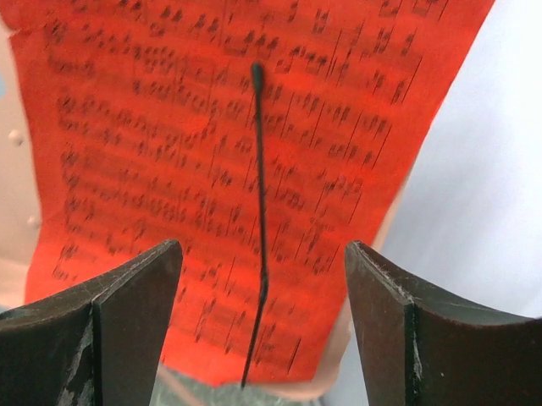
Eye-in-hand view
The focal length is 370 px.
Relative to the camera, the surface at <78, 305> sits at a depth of 8.1 cm.
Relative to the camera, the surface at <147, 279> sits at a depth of 11.3 cm.
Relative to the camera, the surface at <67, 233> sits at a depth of 25.4 cm.
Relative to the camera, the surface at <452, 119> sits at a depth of 40.7 cm.
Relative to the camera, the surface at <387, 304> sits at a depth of 9.2 cm.
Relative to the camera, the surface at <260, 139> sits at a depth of 18.6 cm.
